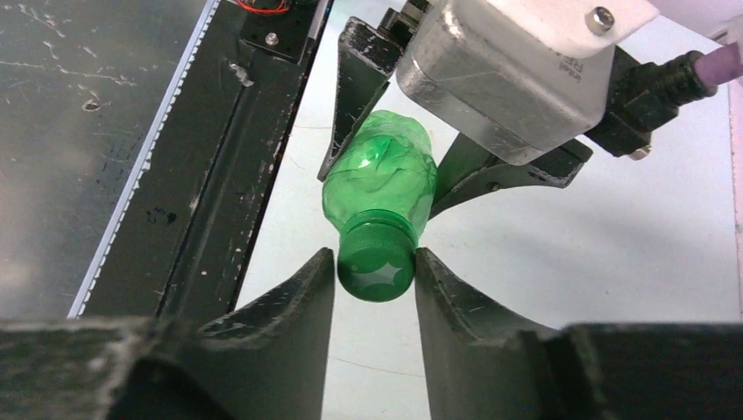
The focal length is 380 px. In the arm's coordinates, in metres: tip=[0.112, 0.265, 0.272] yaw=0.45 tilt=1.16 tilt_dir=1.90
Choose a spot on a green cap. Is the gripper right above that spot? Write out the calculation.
Green cap: at (378, 245)
Spot straight below the gripper: (372, 255)
Offset right in the picture ≈ -0.002 m
Offset up in the picture ≈ 0.002 m
Picture right, in the arm's axes = (cos(yaw), sin(yaw)) = (cos(0.45), sin(0.45)) = (0.900, 0.435)
Picture up, in the arm's axes = (-sin(yaw), cos(yaw)) = (-0.435, 0.900)
Move = offset right × picture right + offset up × picture up = -0.002 × (0.900, 0.435) + 0.002 × (-0.435, 0.900) = (-0.003, 0.001) m
Goal = tip + move = (0.112, 0.265) + (-0.003, 0.001) = (0.109, 0.266) m
Distance to move = √((-0.003)² + 0.001²) = 0.003 m
Lined up (within 0.02 m)? 0.003 < 0.02, so yes
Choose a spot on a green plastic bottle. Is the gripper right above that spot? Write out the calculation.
Green plastic bottle: at (380, 183)
Spot straight below the gripper: (372, 255)
Offset right in the picture ≈ 0.009 m
Offset up in the picture ≈ 0.037 m
Picture right, in the arm's axes = (cos(yaw), sin(yaw)) = (cos(0.45), sin(0.45)) = (0.900, 0.435)
Picture up, in the arm's axes = (-sin(yaw), cos(yaw)) = (-0.435, 0.900)
Move = offset right × picture right + offset up × picture up = 0.009 × (0.900, 0.435) + 0.037 × (-0.435, 0.900) = (-0.008, 0.037) m
Goal = tip + move = (0.112, 0.265) + (-0.008, 0.037) = (0.104, 0.302) m
Distance to move = √((-0.008)² + 0.037²) = 0.038 m
Lined up (within 0.02 m)? 0.038 ≥ 0.02, so no
